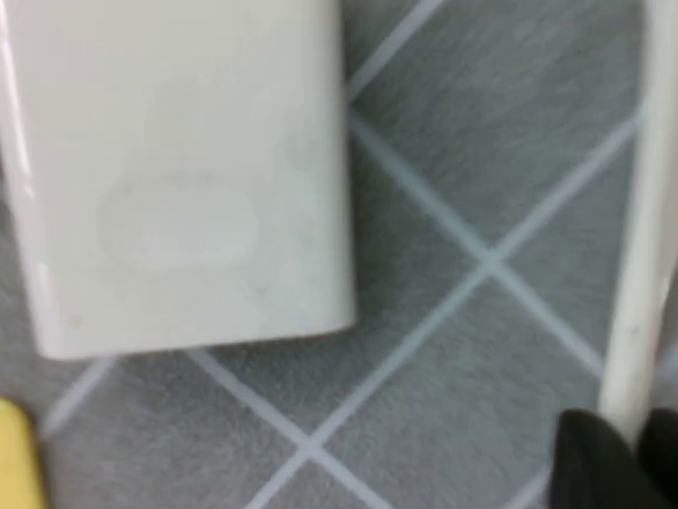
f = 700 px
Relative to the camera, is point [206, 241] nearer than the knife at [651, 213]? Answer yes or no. yes
